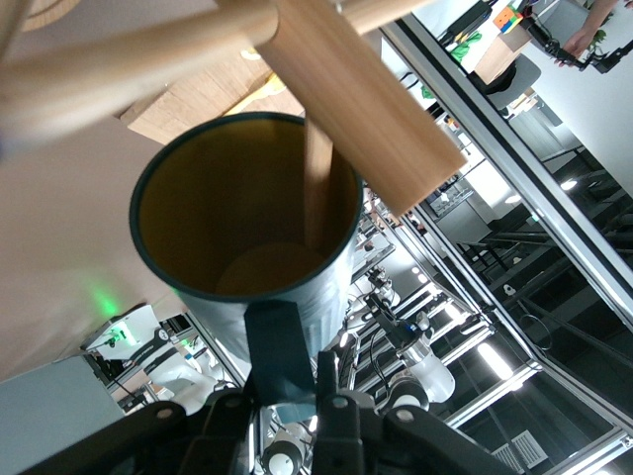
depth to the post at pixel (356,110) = 0.10 m
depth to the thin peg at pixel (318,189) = 0.15 m
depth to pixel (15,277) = 0.57 m
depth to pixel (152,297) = 1.21 m
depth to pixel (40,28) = 0.30 m
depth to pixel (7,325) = 0.69 m
